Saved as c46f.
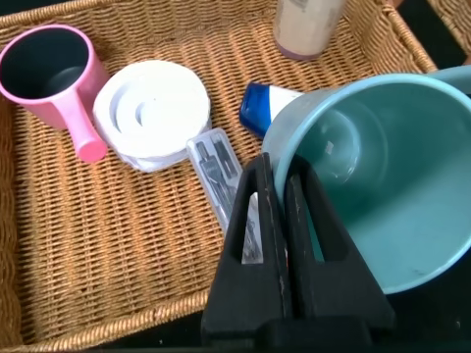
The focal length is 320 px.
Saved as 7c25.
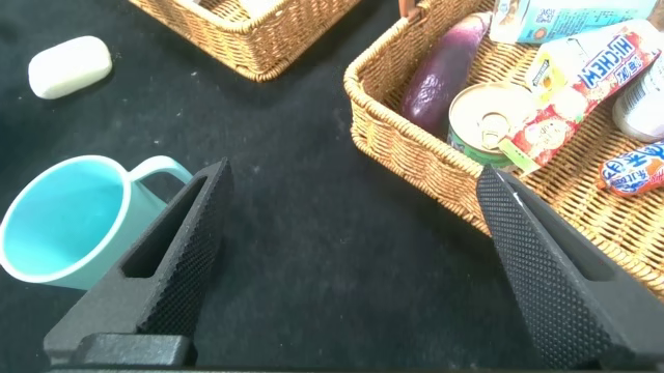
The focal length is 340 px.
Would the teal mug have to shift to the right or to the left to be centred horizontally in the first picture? left
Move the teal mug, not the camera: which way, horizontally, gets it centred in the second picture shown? right
